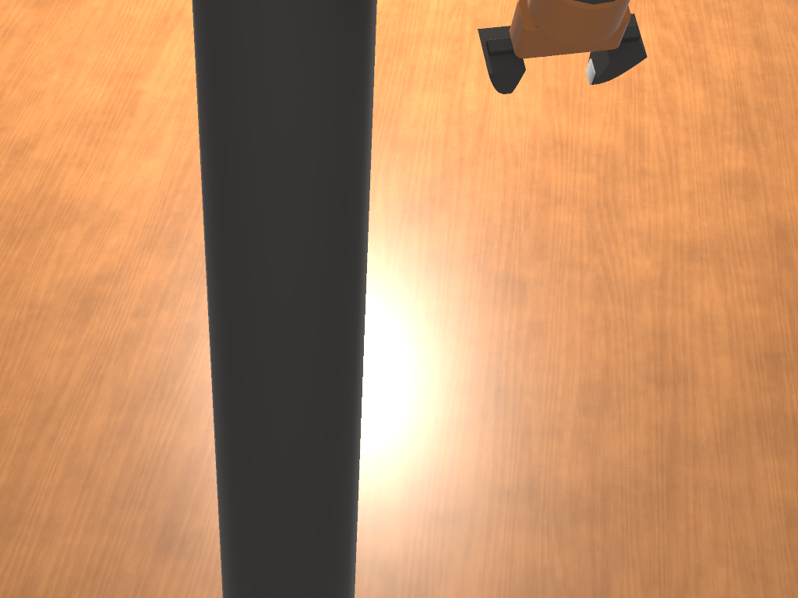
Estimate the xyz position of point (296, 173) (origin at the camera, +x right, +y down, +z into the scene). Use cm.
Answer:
(-3.5, -4.3, 43.4)

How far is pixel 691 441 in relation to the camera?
1.118 m

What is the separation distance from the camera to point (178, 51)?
1578 millimetres

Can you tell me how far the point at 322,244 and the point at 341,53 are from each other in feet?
0.239

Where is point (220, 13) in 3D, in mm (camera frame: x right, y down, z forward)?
(-57, -91, 407)

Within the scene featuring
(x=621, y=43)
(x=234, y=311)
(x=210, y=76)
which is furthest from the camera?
(x=621, y=43)

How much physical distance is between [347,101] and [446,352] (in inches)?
30.70

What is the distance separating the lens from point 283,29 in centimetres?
40.4

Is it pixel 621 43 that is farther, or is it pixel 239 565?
pixel 621 43

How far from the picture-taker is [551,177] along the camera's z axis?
139.4cm

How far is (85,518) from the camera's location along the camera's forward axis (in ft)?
3.471

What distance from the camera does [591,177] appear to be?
1.393m

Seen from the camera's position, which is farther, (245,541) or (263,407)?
(245,541)

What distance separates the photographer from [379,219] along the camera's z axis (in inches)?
52.80

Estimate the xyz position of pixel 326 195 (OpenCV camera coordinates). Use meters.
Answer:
(-0.025, -0.036, 0.445)

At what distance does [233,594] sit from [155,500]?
516mm

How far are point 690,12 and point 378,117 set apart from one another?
0.461 meters

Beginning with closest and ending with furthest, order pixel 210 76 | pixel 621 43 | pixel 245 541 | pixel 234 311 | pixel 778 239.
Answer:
1. pixel 210 76
2. pixel 234 311
3. pixel 245 541
4. pixel 621 43
5. pixel 778 239

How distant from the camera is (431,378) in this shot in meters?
1.174

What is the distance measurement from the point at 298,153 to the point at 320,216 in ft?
0.091

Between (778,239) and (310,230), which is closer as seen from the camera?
(310,230)

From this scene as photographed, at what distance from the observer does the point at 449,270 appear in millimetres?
1282

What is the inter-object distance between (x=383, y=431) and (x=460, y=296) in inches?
7.49
